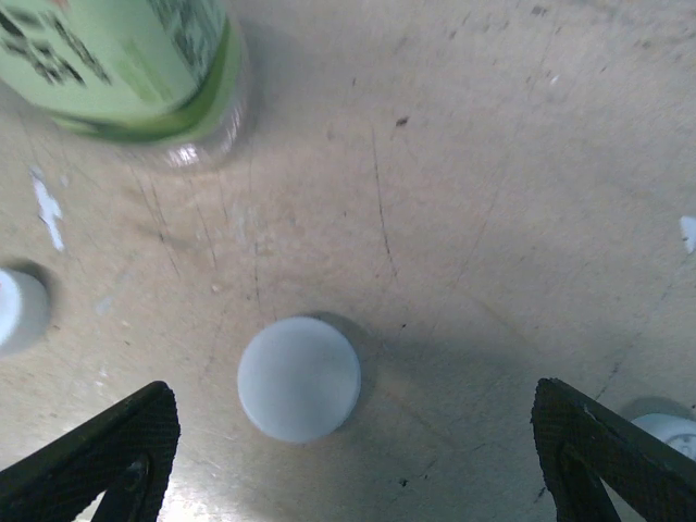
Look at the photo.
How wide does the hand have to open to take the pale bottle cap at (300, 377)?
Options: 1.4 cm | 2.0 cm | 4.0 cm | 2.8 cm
4.0 cm
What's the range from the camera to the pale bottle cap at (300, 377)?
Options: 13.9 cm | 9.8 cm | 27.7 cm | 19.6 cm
13.9 cm
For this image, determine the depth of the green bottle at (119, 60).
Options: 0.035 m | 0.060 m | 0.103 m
0.103 m
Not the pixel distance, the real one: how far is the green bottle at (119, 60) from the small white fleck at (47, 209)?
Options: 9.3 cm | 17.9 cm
9.3 cm
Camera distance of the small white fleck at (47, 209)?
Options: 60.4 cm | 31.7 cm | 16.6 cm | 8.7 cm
16.6 cm
